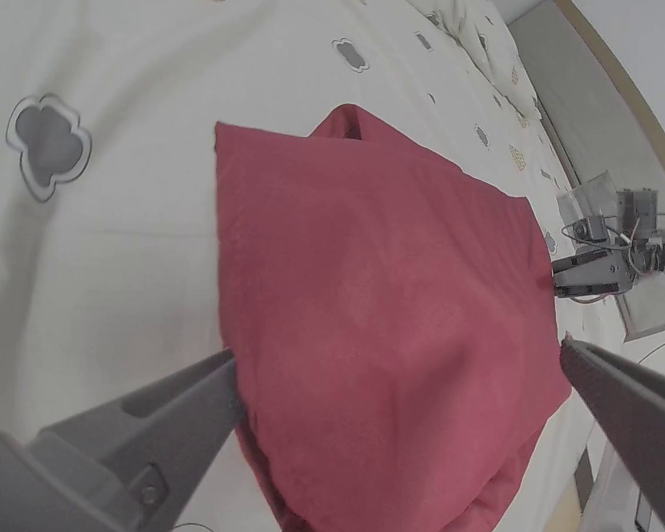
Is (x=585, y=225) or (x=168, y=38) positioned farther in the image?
(x=585, y=225)

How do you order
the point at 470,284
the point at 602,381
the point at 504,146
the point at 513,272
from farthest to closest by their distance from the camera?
the point at 504,146 > the point at 513,272 > the point at 470,284 > the point at 602,381

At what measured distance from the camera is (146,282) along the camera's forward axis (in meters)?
0.129

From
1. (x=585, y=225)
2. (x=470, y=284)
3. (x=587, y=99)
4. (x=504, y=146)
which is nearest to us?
(x=470, y=284)

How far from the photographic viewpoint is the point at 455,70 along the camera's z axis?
1.474 ft

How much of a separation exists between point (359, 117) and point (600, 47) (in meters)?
1.375

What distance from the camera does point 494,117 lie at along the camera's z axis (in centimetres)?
49.1

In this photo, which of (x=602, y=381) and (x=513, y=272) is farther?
(x=513, y=272)

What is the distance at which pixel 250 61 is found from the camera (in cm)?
18.5

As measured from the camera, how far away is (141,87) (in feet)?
0.445

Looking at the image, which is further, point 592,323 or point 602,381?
point 592,323

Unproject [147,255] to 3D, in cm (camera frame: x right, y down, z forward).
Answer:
(-8.1, -0.1, 13.1)

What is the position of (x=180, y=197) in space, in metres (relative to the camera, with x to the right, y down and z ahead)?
(-0.075, -0.030, 0.144)

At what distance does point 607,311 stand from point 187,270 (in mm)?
946

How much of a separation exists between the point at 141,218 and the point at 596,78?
1.372 m

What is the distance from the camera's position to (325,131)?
0.193 m

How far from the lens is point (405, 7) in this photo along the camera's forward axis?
408mm

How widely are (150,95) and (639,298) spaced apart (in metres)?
1.285

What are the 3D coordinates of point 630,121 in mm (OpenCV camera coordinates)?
(1021, -465, 650)

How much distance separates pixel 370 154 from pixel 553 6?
5.043 ft

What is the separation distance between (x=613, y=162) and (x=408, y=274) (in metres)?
1.174

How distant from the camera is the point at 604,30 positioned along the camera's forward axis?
712 millimetres

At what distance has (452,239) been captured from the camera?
0.413ft
